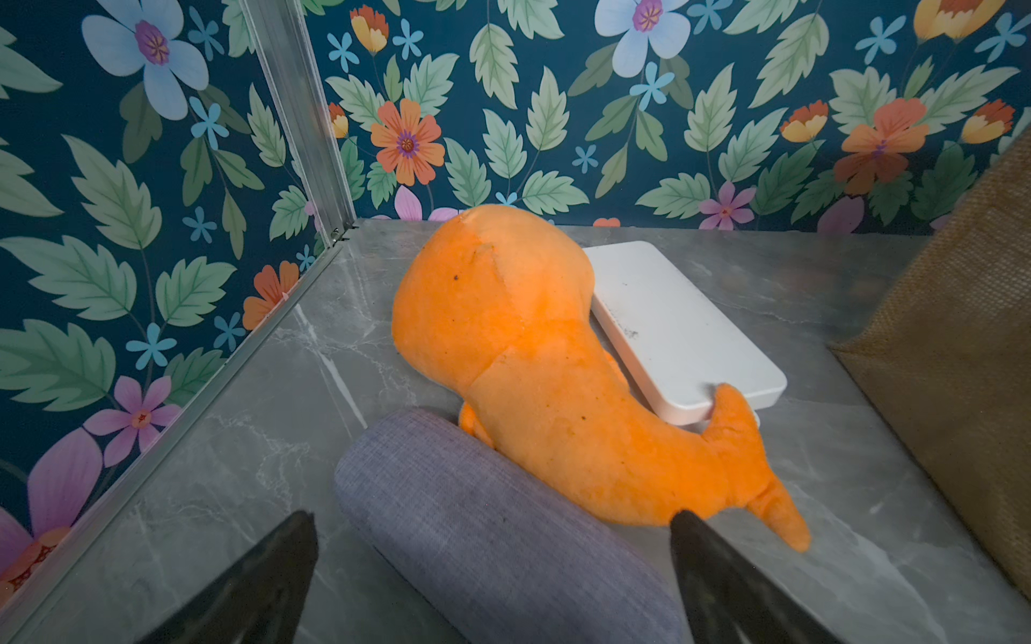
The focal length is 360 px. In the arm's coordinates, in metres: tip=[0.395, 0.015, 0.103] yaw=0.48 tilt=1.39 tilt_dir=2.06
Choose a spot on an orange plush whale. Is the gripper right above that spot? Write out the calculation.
Orange plush whale: at (530, 363)
Where the gripper would land: (502, 606)
Offset right in the image ≈ 0.016 m
Offset up in the image ≈ 0.084 m
Image right, in the arm's axes = (cos(yaw), sin(yaw)) = (cos(0.48), sin(0.48)) = (0.887, 0.462)
Image up, in the arm's axes = (-sin(yaw), cos(yaw)) = (-0.462, 0.887)
Move = offset right × image right + offset up × image up = 0.016 × (0.887, 0.462) + 0.084 × (-0.462, 0.887) = (-0.025, 0.082) m
New position = tip + move = (0.395, 0.015) + (-0.025, 0.082) = (0.370, 0.097) m
Distance to move = √((-0.025)² + 0.082²) = 0.086 m
Lined up (within 0.02 m)? 0.086 ≥ 0.02, so no
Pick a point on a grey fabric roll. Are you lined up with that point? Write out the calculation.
Grey fabric roll: at (473, 529)
Where the gripper would land: (502, 606)
Offset right in the image ≈ -0.011 m
Offset up in the image ≈ 0.024 m
Image right, in the arm's axes = (cos(yaw), sin(yaw)) = (cos(0.48), sin(0.48)) = (0.887, 0.462)
Image up, in the arm's axes = (-sin(yaw), cos(yaw)) = (-0.462, 0.887)
Move = offset right × image right + offset up × image up = -0.011 × (0.887, 0.462) + 0.024 × (-0.462, 0.887) = (-0.021, 0.016) m
New position = tip + move = (0.395, 0.015) + (-0.021, 0.016) = (0.374, 0.031) m
Distance to move = √((-0.021)² + 0.016²) = 0.026 m
Lined up (within 0.02 m)? 0.026 ≥ 0.02, so no
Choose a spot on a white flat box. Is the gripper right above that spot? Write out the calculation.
White flat box: at (680, 328)
Where the gripper would land: (502, 606)
Offset right in the image ≈ 0.103 m
Offset up in the image ≈ 0.117 m
Image right, in the arm's axes = (cos(yaw), sin(yaw)) = (cos(0.48), sin(0.48)) = (0.887, 0.462)
Image up, in the arm's axes = (-sin(yaw), cos(yaw)) = (-0.462, 0.887)
Move = offset right × image right + offset up × image up = 0.103 × (0.887, 0.462) + 0.117 × (-0.462, 0.887) = (0.037, 0.151) m
New position = tip + move = (0.395, 0.015) + (0.037, 0.151) = (0.432, 0.166) m
Distance to move = √(0.037² + 0.151²) = 0.155 m
Lined up (within 0.02 m)? 0.155 ≥ 0.02, so no
